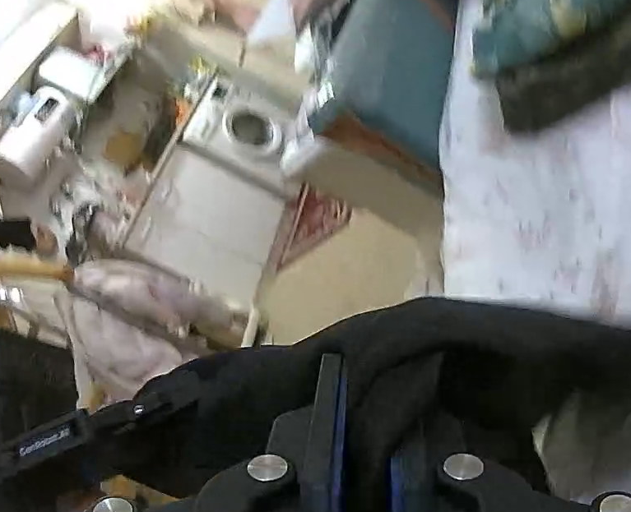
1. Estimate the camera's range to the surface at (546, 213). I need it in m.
0.510 meters
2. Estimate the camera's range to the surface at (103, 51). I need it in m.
2.912 meters
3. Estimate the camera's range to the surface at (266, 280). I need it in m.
2.797 meters
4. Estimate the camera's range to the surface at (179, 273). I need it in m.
2.571 meters
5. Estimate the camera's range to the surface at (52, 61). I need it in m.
2.739 meters
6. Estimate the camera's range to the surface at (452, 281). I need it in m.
0.578 meters
